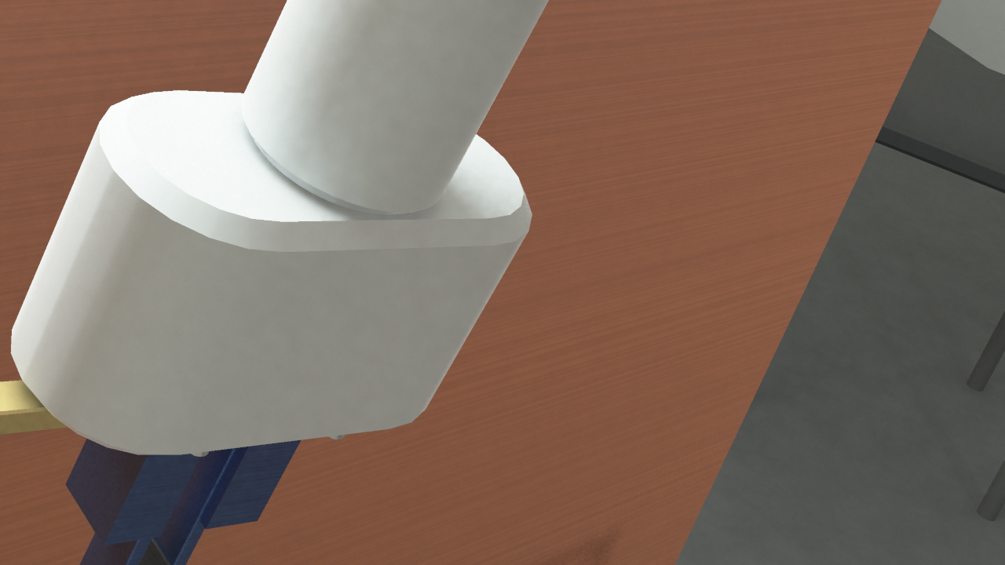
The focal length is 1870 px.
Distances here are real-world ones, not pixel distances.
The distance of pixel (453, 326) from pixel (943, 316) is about 275.8 centimeters.
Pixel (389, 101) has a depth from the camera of 32.1 centimeters.
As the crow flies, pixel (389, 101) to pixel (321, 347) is 5.3 centimeters.
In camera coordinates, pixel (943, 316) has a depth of 303.0 centimeters.
